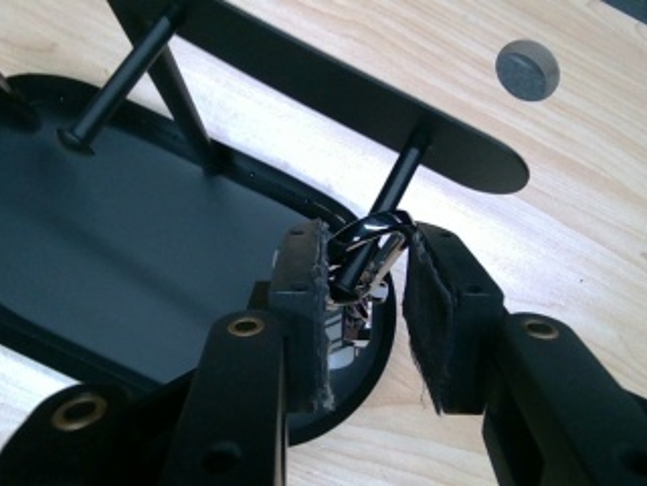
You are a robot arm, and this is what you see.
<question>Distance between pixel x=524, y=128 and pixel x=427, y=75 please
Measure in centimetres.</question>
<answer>8.0 cm.</answer>
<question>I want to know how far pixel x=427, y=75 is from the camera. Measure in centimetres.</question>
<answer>31.4 cm.</answer>
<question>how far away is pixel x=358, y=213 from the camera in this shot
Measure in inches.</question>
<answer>11.6 in.</answer>
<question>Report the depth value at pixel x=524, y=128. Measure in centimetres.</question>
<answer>31.5 cm.</answer>
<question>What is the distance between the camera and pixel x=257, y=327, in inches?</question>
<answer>2.8 in.</answer>
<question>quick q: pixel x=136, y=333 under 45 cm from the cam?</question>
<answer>Yes.</answer>
